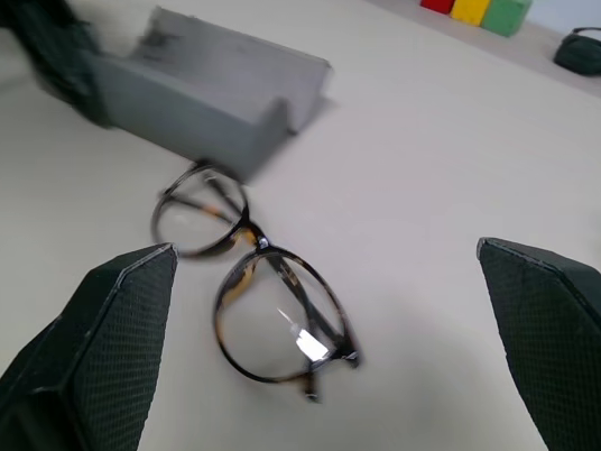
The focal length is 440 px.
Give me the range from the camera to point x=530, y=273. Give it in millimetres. 82
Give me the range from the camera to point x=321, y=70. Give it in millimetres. 285
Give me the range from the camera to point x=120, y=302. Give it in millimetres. 70
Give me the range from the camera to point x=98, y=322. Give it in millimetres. 64
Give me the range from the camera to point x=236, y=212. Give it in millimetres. 219
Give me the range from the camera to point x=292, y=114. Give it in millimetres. 286
